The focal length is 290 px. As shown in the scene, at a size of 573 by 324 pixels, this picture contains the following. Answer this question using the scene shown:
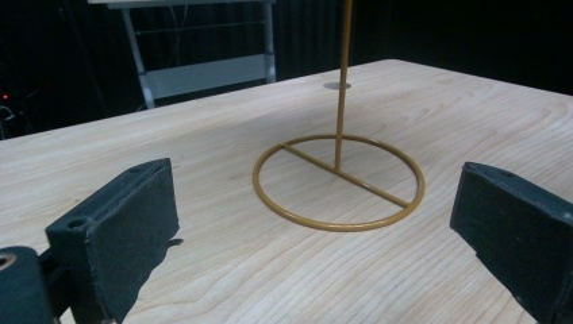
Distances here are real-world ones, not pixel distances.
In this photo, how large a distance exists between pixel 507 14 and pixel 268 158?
1303 mm

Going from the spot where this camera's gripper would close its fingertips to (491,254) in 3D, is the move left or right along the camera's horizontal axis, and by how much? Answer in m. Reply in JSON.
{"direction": "right", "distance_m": 0.046}

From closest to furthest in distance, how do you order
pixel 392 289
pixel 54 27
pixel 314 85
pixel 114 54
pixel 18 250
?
pixel 18 250 < pixel 392 289 < pixel 314 85 < pixel 54 27 < pixel 114 54

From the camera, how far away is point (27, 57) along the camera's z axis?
141.0 centimetres

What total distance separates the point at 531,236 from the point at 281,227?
17.2 cm

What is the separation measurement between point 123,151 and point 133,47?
130.8 cm

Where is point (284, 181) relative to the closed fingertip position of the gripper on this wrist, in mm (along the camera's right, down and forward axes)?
(-12, 11, 163)

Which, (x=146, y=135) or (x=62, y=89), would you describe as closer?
(x=146, y=135)

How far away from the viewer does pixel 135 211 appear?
7.1cm

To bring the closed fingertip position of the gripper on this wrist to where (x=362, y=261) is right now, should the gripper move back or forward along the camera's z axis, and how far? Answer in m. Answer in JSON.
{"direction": "forward", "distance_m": 0.082}

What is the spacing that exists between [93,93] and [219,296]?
1.540 metres

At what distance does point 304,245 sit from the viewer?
0.209 metres

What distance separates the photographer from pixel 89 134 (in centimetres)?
38.2

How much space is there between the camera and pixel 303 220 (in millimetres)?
226

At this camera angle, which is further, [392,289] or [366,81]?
[366,81]

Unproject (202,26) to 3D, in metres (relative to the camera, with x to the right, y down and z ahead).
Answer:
(-0.514, -0.828, 1.776)

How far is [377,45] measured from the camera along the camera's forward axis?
60.10 inches

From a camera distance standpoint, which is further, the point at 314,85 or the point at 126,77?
the point at 126,77

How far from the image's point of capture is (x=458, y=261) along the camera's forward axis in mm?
193

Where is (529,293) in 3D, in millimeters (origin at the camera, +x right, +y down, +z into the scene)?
(57, 31, 68)

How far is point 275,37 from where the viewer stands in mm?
2239

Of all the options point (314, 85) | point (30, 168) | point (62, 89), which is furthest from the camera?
point (62, 89)

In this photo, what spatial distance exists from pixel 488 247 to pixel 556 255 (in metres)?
0.018

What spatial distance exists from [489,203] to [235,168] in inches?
9.71

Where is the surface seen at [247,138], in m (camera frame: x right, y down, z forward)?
(-0.047, -0.029, 0.359)

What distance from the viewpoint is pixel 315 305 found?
6.65 inches

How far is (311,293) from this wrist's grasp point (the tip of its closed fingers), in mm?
95
